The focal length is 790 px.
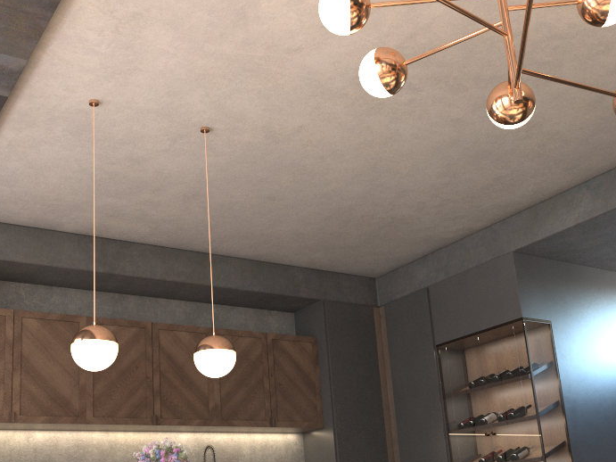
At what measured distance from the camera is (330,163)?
5463 millimetres

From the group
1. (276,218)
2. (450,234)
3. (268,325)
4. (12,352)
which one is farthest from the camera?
(268,325)

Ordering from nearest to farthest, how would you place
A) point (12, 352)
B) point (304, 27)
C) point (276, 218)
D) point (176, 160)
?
point (304, 27) → point (176, 160) → point (12, 352) → point (276, 218)

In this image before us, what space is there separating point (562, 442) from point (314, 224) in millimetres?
2623

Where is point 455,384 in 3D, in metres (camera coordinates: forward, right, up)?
(6.84, 1.30, -1.35)

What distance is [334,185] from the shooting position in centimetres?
581

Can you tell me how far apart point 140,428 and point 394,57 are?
4278mm

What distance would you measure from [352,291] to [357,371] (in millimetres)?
810

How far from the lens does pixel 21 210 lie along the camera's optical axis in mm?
5778

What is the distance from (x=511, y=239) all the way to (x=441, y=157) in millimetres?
1440

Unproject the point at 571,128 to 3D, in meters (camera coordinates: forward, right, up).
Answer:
(5.28, 1.71, 0.65)

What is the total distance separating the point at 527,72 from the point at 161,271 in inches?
168

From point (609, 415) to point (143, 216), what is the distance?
165 inches

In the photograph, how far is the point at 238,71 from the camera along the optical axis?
14.2 ft

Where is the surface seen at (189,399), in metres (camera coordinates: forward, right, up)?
(6.47, -0.99, -1.40)

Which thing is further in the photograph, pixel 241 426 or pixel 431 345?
pixel 431 345

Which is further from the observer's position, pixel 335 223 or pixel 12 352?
pixel 335 223

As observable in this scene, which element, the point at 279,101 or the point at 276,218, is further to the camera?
the point at 276,218

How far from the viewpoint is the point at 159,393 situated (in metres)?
6.32

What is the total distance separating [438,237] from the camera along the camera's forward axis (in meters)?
7.00

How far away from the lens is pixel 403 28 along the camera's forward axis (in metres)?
4.12

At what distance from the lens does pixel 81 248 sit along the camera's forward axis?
20.5 feet

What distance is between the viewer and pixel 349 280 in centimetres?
774
